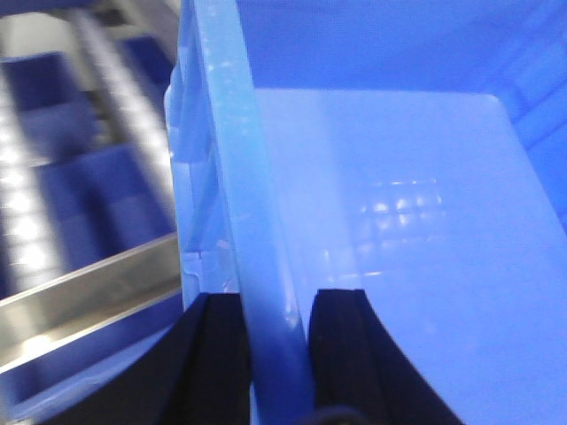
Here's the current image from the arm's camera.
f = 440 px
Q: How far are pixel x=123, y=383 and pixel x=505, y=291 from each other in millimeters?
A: about 318 millimeters
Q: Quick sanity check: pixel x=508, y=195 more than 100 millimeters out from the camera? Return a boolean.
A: true
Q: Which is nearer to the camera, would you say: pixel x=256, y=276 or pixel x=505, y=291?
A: pixel x=256, y=276
